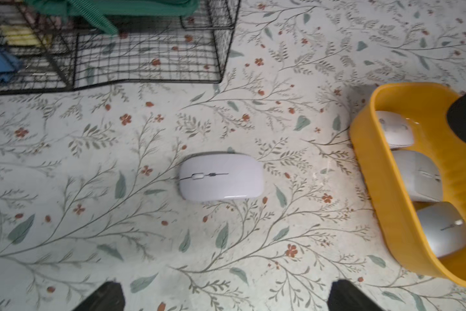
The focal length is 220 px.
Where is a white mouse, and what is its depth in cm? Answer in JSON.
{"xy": [218, 176], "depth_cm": 27.0}
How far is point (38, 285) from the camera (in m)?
0.229
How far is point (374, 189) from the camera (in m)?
0.298
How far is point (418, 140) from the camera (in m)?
0.358
